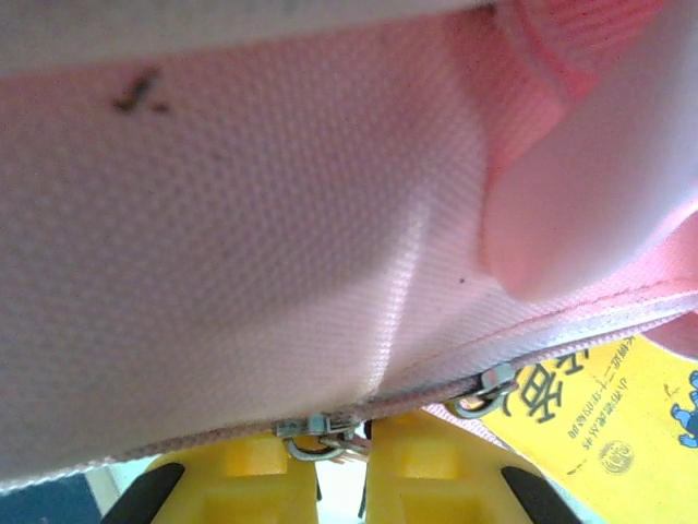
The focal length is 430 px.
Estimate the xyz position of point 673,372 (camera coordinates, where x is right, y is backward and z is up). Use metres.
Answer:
(0.095, -0.121, -0.031)

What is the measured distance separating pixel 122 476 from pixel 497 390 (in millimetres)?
141

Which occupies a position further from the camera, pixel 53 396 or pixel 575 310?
pixel 575 310

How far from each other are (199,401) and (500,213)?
5.1 cm

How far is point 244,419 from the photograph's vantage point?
67 millimetres

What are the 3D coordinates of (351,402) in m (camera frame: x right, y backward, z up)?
(0.002, -0.074, -0.024)

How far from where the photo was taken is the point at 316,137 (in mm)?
49

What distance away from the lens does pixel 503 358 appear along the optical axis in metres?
0.077

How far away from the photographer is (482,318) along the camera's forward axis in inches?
2.80

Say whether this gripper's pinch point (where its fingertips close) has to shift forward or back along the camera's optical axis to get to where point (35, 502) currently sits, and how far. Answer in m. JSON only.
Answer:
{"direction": "forward", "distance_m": 0.052}

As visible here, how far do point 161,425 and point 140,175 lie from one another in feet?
0.118

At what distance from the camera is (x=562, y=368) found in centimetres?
12.2

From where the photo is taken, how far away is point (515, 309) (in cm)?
7.2

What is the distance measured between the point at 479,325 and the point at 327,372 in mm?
27

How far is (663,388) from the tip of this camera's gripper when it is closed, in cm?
9.6

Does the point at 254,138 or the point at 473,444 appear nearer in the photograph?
the point at 254,138

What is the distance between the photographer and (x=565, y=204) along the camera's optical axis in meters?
0.058

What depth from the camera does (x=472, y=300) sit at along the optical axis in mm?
68

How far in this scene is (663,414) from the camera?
4.79 inches

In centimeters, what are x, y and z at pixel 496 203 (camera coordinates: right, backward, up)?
(2.3, -6.2, 0.9)

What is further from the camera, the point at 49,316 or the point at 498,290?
the point at 498,290

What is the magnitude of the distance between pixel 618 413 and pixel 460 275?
0.094 m

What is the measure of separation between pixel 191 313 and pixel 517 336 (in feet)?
0.176

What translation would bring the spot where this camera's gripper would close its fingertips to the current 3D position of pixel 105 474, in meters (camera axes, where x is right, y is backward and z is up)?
(-0.085, -0.058, -0.040)

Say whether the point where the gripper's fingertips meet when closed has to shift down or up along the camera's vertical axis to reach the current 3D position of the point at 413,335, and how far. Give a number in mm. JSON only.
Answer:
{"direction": "up", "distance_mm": 23}
